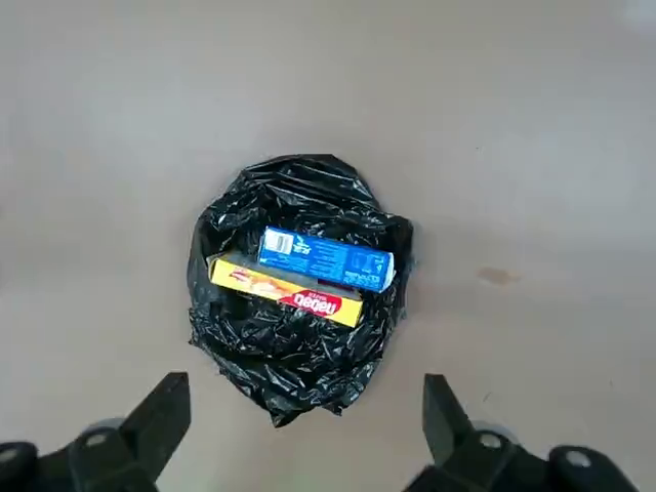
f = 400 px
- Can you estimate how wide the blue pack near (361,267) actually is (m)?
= 0.055
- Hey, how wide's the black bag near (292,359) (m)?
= 0.329
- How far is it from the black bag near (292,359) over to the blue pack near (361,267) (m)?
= 0.197
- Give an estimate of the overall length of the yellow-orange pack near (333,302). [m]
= 0.209
